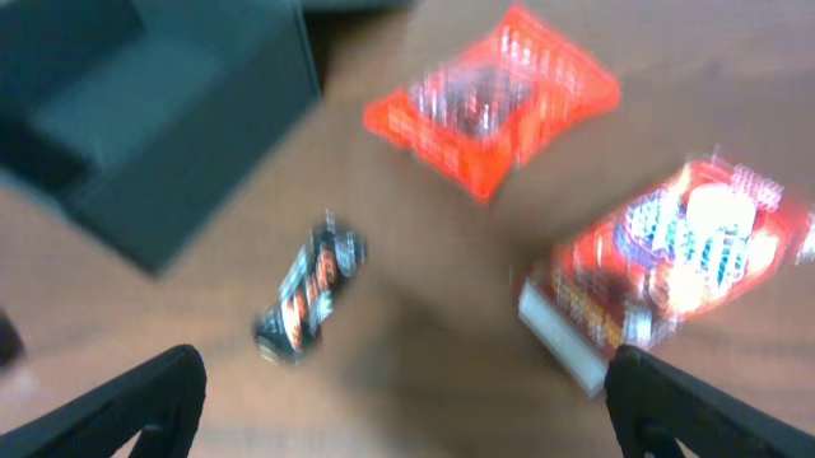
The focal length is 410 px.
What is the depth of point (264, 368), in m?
0.224
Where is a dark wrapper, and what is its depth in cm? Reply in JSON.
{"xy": [329, 260], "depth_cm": 23.1}
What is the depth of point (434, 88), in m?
0.289
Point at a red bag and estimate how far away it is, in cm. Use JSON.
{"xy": [488, 108], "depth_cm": 27.7}
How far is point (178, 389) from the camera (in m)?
0.085
